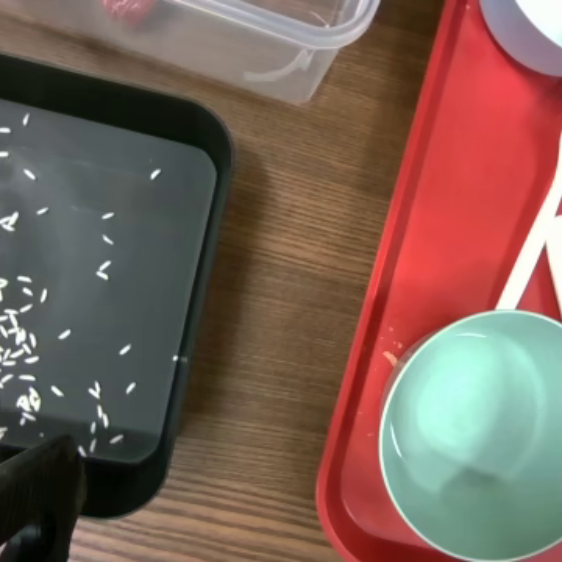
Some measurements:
Q1. Tell me the sideways distance I'd have to cover to line up with the fork handle. Report lengths in centimetres.
A1. Right 11.4 centimeters

Q2. Camera distance of the fork handle? Report lengths in centimetres.
A2. About 28.4 centimeters

